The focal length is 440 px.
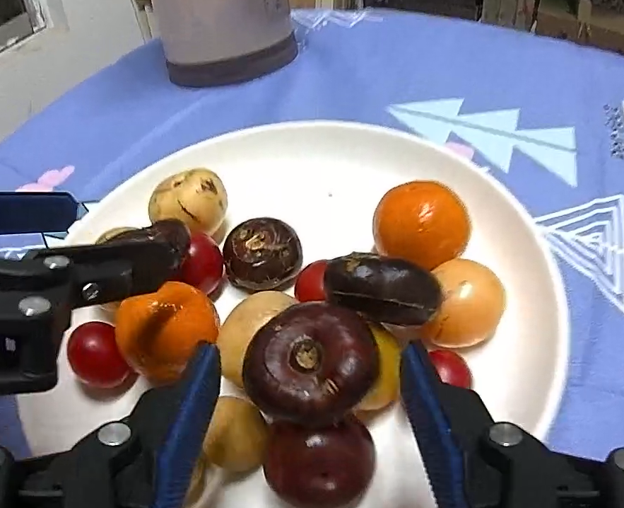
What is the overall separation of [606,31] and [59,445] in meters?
1.379

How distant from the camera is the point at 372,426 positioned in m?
0.165

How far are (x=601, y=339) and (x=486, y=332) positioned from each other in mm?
76

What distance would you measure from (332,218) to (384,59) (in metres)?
0.263

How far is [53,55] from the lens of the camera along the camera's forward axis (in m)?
1.106

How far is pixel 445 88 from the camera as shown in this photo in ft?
1.218

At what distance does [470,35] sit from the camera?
1.529 ft

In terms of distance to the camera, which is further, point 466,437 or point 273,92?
point 273,92

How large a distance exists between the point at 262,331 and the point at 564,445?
138mm

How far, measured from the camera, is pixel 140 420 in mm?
84

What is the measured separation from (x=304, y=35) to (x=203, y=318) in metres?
0.448

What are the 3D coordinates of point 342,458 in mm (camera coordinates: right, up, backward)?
(10, -64, -125)

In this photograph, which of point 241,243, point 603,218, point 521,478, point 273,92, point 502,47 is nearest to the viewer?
point 521,478

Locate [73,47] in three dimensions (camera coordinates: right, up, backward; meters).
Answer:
(-0.782, 0.674, -1.153)

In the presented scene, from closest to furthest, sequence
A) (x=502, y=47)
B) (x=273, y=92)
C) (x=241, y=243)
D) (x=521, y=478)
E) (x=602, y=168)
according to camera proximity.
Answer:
(x=521, y=478), (x=241, y=243), (x=602, y=168), (x=273, y=92), (x=502, y=47)

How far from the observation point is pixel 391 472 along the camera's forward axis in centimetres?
15.0

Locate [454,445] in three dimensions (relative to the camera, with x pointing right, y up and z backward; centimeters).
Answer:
(2.8, -3.8, -7.7)

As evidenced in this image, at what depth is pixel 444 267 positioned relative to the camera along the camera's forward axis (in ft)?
0.595

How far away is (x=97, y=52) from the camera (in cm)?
122.9

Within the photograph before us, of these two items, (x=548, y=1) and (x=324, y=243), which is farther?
(x=548, y=1)

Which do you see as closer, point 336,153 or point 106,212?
point 106,212

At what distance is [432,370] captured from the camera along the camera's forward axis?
0.104m

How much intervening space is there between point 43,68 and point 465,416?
1.476 metres
